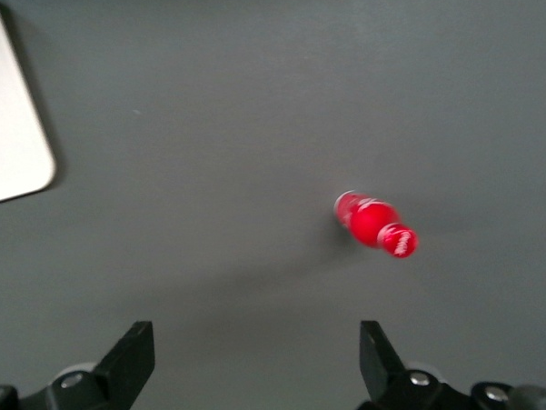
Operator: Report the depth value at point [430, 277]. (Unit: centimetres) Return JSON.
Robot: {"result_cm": 49.2}
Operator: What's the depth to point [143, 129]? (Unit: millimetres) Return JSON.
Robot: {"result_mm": 453}
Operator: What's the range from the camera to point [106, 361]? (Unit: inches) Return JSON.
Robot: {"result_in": 4.4}
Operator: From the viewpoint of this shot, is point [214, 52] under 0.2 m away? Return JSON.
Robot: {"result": false}
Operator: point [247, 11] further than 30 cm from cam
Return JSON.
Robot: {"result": true}
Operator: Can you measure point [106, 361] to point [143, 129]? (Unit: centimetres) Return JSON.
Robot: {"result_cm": 38.9}
